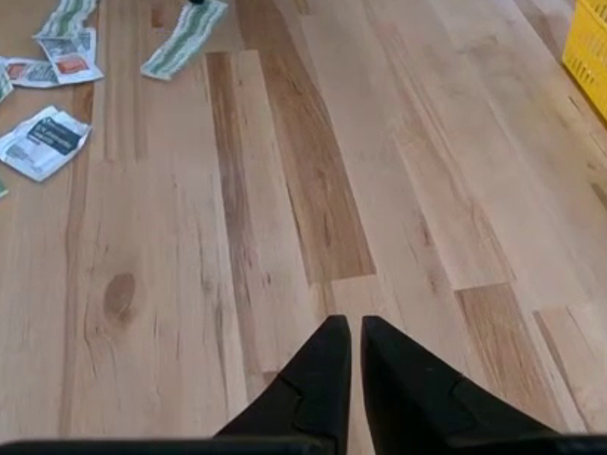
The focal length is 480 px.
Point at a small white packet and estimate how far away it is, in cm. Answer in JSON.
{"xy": [45, 141], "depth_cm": 33.1}
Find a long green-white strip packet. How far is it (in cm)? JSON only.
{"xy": [198, 16], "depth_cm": 42.4}
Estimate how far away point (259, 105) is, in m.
0.37
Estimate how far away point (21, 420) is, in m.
0.23
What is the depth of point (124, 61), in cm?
38.5
